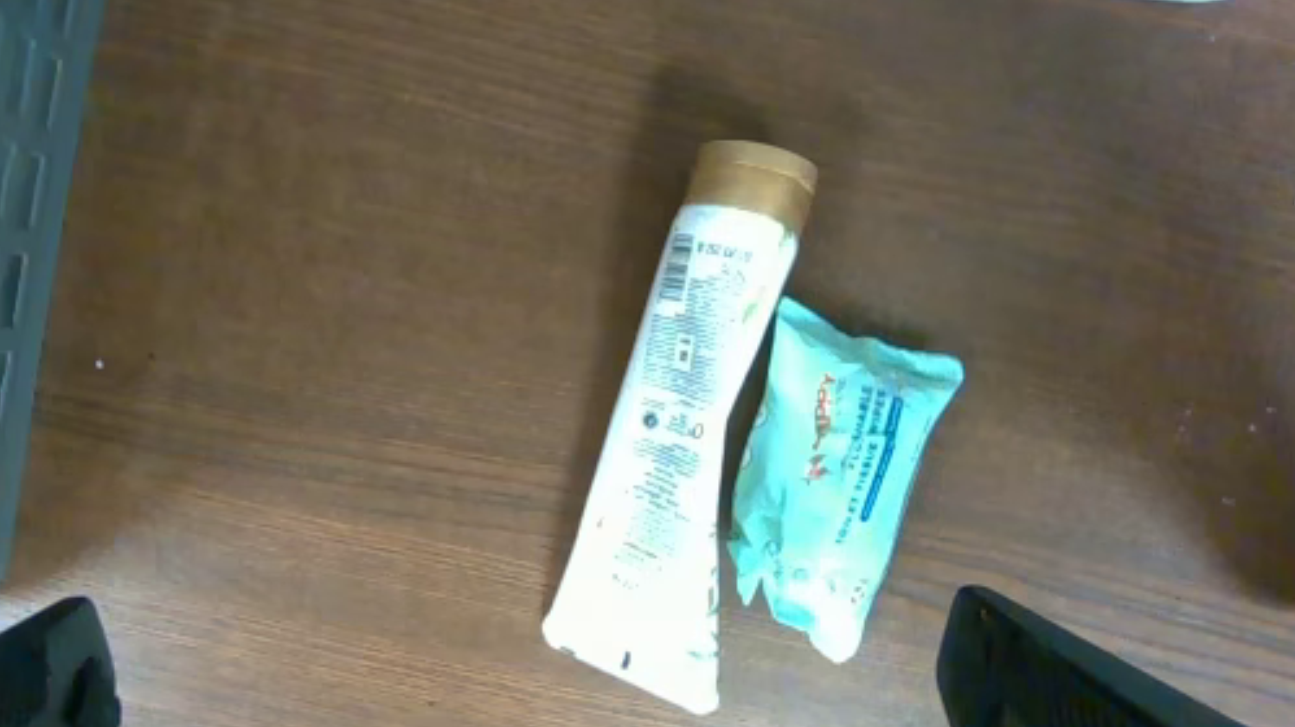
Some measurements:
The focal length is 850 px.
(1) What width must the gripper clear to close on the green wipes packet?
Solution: 0.063 metres.
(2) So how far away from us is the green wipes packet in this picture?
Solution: 0.320 metres.
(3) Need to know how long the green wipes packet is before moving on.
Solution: 0.116 metres.
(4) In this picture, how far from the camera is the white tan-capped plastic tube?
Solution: 0.324 metres.
